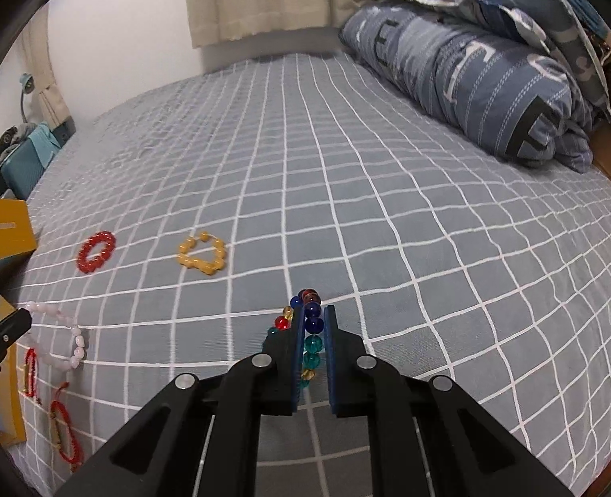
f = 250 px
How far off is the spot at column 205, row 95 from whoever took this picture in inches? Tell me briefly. Approximately 26.1 inches.
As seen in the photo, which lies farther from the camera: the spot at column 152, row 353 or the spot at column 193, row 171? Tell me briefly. The spot at column 193, row 171, by depth.
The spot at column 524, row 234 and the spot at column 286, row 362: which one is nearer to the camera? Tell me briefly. The spot at column 286, row 362.
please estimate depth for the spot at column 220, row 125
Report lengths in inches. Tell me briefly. It's about 19.2 inches away.
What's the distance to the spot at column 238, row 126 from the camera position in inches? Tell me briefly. Roughly 18.3 inches.
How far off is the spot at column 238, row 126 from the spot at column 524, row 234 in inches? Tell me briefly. Roughly 20.9 inches in a straight line.
